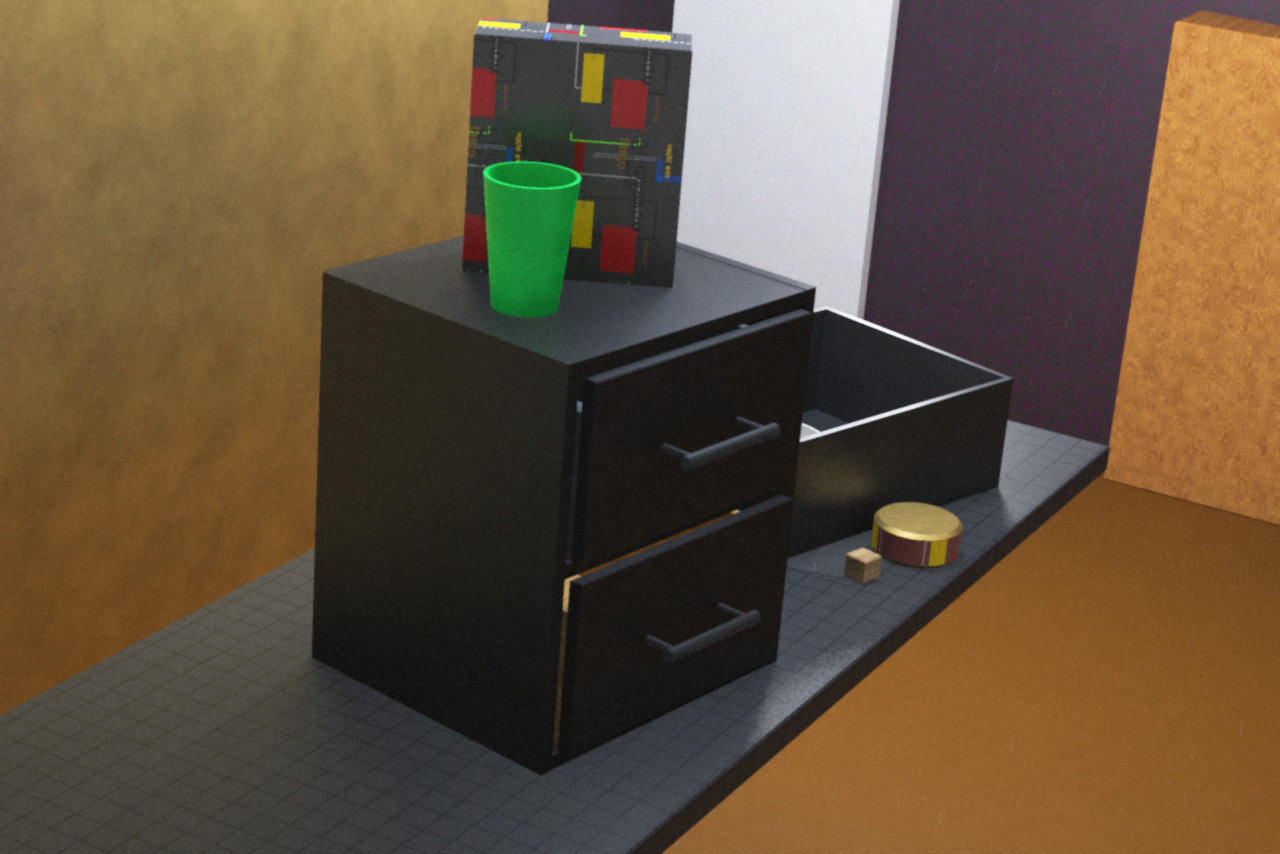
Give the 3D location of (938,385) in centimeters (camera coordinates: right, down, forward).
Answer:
(31.2, -4.3, 257.9)

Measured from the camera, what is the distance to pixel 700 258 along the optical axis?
2.069 meters

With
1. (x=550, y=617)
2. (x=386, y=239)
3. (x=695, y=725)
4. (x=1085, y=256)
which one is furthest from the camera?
(x=1085, y=256)

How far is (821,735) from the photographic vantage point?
3.691 m

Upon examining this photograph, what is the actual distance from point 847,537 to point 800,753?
1.289 meters

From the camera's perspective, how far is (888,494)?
242.6 centimetres

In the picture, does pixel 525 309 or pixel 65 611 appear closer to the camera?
pixel 525 309

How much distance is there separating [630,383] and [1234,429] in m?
2.940

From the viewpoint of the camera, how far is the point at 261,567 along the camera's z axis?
2.666 metres

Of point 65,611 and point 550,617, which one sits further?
point 65,611

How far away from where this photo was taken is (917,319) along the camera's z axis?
506.1 centimetres

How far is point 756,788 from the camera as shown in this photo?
3.529 metres

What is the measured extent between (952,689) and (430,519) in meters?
2.057

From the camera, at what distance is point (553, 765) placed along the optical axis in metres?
1.938

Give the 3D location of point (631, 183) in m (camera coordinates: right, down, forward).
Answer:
(-0.007, -0.193, 1.958)

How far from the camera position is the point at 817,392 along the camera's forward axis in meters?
2.710

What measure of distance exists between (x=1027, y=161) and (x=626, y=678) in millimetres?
3045
